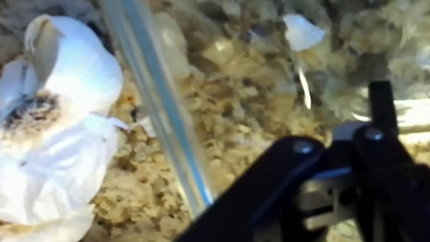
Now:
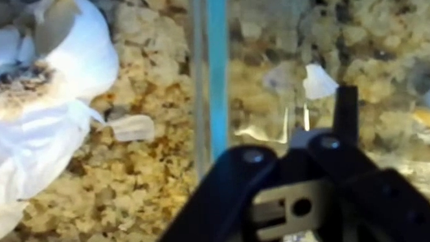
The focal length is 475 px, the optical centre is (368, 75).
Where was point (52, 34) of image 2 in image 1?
[44, 62]
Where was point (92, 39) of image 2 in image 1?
[83, 56]
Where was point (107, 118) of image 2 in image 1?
[135, 117]
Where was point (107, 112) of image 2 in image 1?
[133, 113]
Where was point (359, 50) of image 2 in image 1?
[346, 4]
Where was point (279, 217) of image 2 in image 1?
on the gripper
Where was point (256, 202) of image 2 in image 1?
on the gripper
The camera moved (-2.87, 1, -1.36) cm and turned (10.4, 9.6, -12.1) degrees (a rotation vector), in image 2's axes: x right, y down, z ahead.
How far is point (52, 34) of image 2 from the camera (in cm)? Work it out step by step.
In image 1: (44, 62)
Lens distortion: small
Corrected for the turn = (44, 62) rotated by (-10.4, -9.6, 12.1) degrees = (-85, 66)
Parallax in x = -85 − 52 = -137 px
Pixels from centre = -85 − 368 = -453 px
Depth = (focal length × move right − pixels from centre × move ahead) ÷ parallax = (475 × (-2.87) − (-453) × (-1.36)) ÷ (-137) = (-1363.25 − 616.08) ÷ (-137) = -1979.33 ÷ (-137) = 14.4 cm
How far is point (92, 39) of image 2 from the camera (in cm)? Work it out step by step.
In image 1: (83, 56)
Lens distortion: small
Corrected for the turn = (83, 56) rotated by (-10.4, -9.6, 12.1) degrees = (-34, 69)
Parallax in x = -34 − 92 = -126 px
Pixels from centre = -34 − 368 = -402 px
Depth = (focal length × move right − pixels from centre × move ahead) ÷ parallax = (475 × (-2.87) − (-402) × (-1.36)) ÷ (-126) = (-1363.25 − 546.72) ÷ (-126) = -1909.97 ÷ (-126) = 15.2 cm
